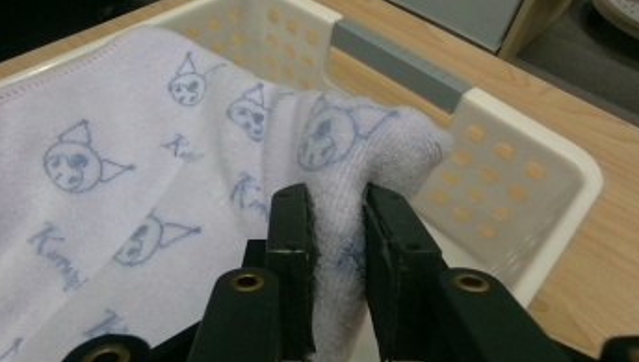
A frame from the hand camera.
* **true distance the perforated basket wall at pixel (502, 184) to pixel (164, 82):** 0.16m.
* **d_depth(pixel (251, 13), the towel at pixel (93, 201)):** 0.11m.
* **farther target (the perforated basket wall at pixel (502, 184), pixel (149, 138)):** The perforated basket wall at pixel (502, 184).
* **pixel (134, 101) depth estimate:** 0.16m.
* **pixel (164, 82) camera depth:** 0.16m.
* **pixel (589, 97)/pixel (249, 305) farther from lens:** Pixel (589, 97).
